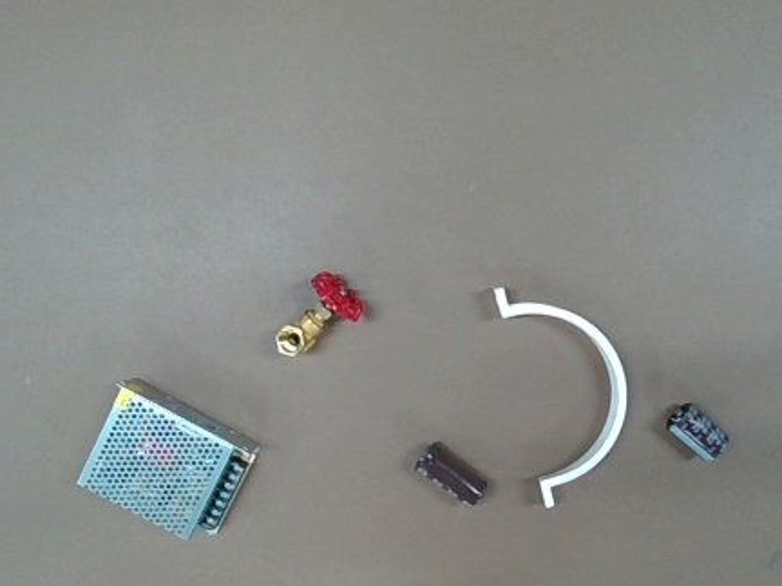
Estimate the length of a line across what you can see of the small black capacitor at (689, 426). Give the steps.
Real size ≈ 5.7 cm
Edge pixels: (670, 409), (720, 454)
Size in the image = √((720 − 670)² + (454 − 409)²) = 67 px
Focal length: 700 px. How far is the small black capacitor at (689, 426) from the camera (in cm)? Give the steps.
Depth = focal length × real size ÷ size in the image = 700 × 5.7 ÷ 67 = 59.6 cm
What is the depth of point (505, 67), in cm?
58.8
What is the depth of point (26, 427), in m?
0.65
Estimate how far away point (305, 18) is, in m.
0.59
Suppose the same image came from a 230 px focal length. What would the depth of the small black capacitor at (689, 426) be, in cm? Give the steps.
Depth = focal length × real size ÷ size in the image = 230 × 5.7 ÷ 67 = 19.6 cm
